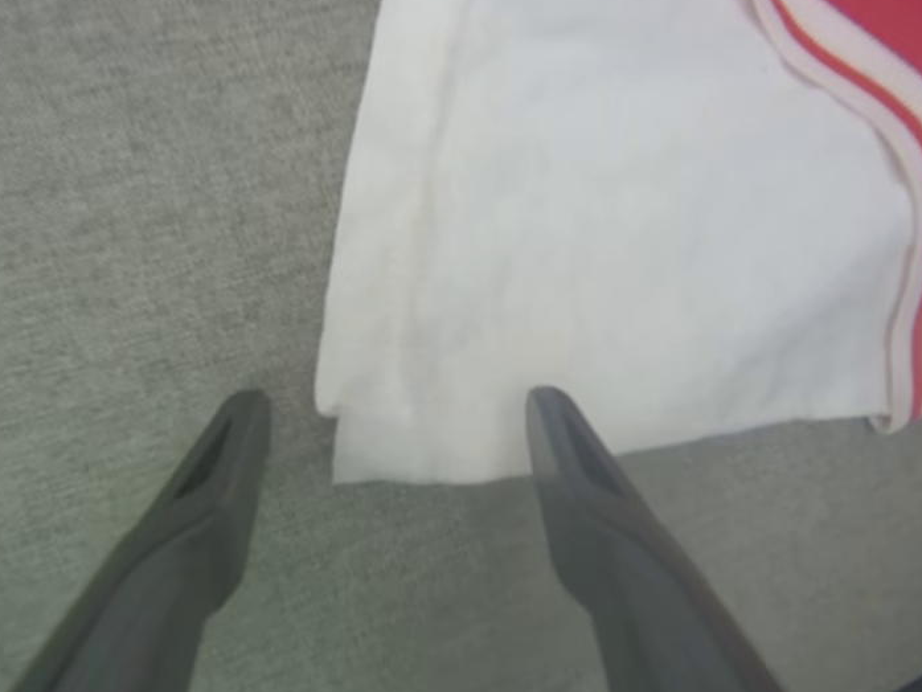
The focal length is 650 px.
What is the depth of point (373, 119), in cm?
12.1
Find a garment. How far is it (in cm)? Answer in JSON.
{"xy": [630, 218], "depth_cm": 12.5}
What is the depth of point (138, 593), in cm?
6.9
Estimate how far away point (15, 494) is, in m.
0.11
